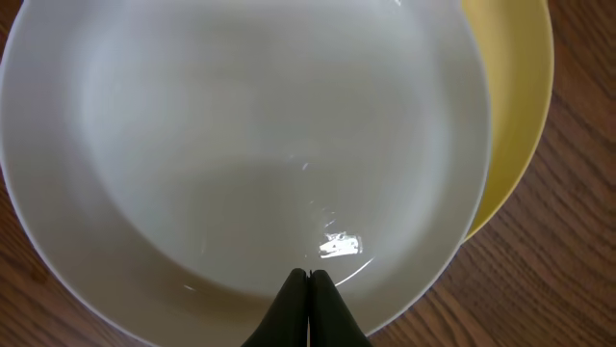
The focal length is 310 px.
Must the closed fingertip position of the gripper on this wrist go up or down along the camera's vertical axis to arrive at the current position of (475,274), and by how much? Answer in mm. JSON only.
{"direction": "down", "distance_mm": 20}

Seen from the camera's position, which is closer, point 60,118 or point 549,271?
point 60,118

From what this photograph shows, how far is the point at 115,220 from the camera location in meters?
0.143

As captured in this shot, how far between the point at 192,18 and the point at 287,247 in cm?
11.9

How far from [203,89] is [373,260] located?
0.116m

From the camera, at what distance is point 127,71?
144 millimetres

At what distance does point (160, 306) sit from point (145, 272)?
17 mm

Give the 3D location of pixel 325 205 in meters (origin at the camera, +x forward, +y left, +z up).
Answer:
(0.154, -0.008, -0.015)

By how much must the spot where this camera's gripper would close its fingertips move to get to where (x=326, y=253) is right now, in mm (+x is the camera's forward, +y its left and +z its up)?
(60, -10, -5)

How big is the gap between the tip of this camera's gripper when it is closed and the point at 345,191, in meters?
0.066

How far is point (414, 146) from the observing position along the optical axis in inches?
5.85

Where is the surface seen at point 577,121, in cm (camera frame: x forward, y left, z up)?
(15.6, -13.6, 2.6)

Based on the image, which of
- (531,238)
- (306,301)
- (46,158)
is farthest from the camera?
(531,238)

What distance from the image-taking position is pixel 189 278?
0.152 meters

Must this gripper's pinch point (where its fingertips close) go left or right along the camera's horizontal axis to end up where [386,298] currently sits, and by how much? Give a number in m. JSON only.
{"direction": "right", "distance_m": 0.034}

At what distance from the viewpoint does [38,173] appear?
12.7 centimetres

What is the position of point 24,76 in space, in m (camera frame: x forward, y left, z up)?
(0.122, 0.112, 0.039)

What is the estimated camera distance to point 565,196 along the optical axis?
0.160m

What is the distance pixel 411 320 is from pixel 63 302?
0.637ft

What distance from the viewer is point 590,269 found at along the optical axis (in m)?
0.164

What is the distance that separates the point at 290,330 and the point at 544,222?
163 mm

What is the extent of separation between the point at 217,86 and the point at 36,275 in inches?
5.80

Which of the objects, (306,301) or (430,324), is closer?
(306,301)

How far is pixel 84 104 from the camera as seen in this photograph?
139mm

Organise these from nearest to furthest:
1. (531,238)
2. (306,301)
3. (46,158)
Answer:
(306,301) < (46,158) < (531,238)

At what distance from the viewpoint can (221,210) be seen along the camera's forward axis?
0.504 feet

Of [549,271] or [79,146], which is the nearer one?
[79,146]
